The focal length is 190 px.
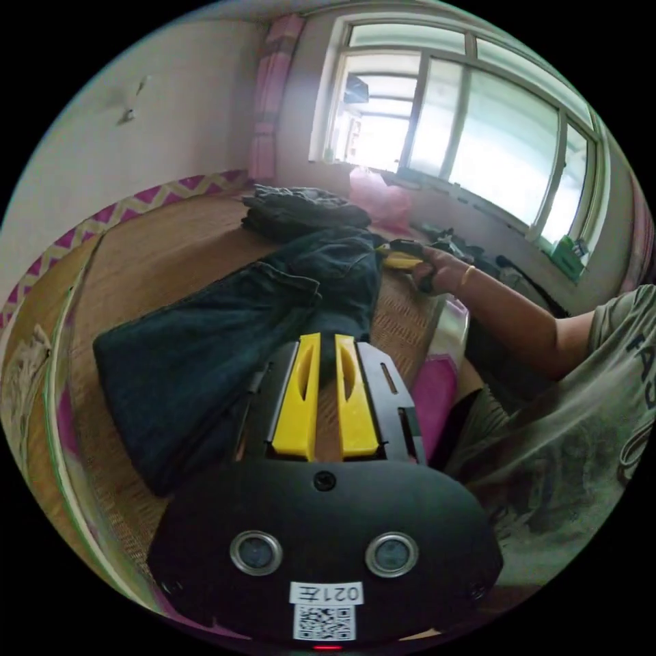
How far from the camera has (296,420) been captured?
0.07 metres

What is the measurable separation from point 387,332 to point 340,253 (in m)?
0.21

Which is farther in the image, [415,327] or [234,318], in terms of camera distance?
[415,327]

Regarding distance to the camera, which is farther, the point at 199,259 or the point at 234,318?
the point at 199,259

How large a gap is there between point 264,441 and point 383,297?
38.5 cm

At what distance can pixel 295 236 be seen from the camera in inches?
19.94

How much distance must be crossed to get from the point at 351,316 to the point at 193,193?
6.369 feet

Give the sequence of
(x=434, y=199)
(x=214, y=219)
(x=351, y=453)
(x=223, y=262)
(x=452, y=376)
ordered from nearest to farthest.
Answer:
(x=351, y=453), (x=452, y=376), (x=223, y=262), (x=214, y=219), (x=434, y=199)

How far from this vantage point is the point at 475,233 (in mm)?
906

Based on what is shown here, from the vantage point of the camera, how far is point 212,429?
16.7cm

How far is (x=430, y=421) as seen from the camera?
0.24 metres

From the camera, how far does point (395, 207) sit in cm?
80.8

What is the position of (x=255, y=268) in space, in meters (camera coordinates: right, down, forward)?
(-0.147, -0.127, 0.340)

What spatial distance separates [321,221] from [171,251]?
0.49 m

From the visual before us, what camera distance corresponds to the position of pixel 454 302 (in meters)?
0.45

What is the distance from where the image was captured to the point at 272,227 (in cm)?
48.7

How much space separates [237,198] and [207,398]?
139.1cm

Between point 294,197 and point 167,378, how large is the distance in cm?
52.0

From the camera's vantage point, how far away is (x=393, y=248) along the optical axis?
1.473 feet

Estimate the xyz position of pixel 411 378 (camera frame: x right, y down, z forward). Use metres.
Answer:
(0.121, 0.068, 0.277)

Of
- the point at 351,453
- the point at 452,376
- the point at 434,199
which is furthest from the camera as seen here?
the point at 434,199

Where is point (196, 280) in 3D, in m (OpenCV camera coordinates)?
(-0.306, -0.121, 0.360)

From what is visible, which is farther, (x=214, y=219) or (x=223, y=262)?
(x=214, y=219)
